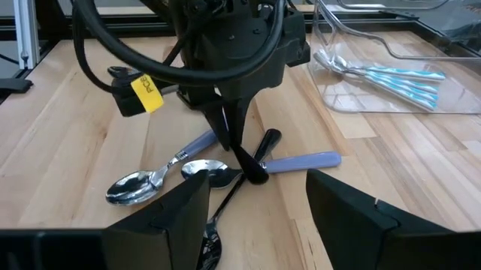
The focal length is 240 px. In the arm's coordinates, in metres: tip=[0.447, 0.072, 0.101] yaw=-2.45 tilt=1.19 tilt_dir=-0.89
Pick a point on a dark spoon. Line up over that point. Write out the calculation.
Dark spoon: pixel (211, 250)
Going straight down, the gripper lands at: (248, 269)
Error right in the picture ≈ -0.029 m
Error up in the picture ≈ 0.011 m
Picture right, in the arm's axes = (cos(yaw), sin(yaw)) = (cos(-2.45), sin(-2.45)) = (-0.770, -0.638)
Picture up, in the arm's axes = (-sin(yaw), cos(yaw)) = (0.638, -0.770)
Move = error right × picture right + error up × picture up = -0.029 × (-0.770, -0.638) + 0.011 × (0.638, -0.770) = (0.029, 0.010) m
Target = tip + move = (0.447, 0.072) + (0.029, 0.010) = (0.476, 0.082) m
Length of the move = √(0.029² + 0.010²) = 0.031 m
Lined up to begin with (within 0.02 m)? 0.031 ≥ 0.02, so no
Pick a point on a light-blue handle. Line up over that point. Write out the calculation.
Light-blue handle: pixel (207, 138)
Going straight down, the gripper lands at: (248, 269)
Error right in the picture ≈ -0.042 m
Error up in the picture ≈ 0.132 m
Picture right, in the arm's axes = (cos(yaw), sin(yaw)) = (cos(-2.45), sin(-2.45)) = (-0.770, -0.638)
Picture up, in the arm's axes = (-sin(yaw), cos(yaw)) = (0.638, -0.770)
Move = error right × picture right + error up × picture up = -0.042 × (-0.770, -0.638) + 0.132 × (0.638, -0.770) = (0.117, -0.075) m
Target = tip + move = (0.447, 0.072) + (0.117, -0.075) = (0.564, -0.003) m
Length of the move = √(0.117² + (-0.075)²) = 0.139 m
Lined up to begin with (within 0.02 m)? 0.139 ≥ 0.02, so no
